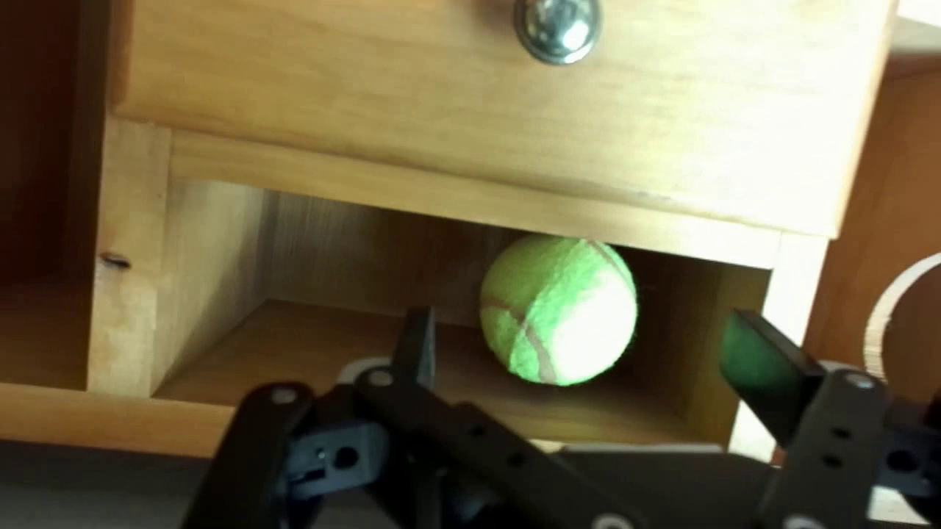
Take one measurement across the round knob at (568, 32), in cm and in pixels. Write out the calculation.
Real size ≈ 2.0 cm
Endpoints: (516, 32), (600, 32)
Size in pixels = 600 - 516 = 84 px
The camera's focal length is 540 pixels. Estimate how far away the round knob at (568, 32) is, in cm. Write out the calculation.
Depth = focal length · real size / size in pixels = 540 · 2.0 / 84 = 12.9 cm
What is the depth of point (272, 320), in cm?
26.0
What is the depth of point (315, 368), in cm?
21.2
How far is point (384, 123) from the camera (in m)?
0.141
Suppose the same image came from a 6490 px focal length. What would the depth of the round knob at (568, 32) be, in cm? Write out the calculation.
Depth = focal length · real size / size in pixels = 6490 · 2.0 / 84 = 154.5 cm
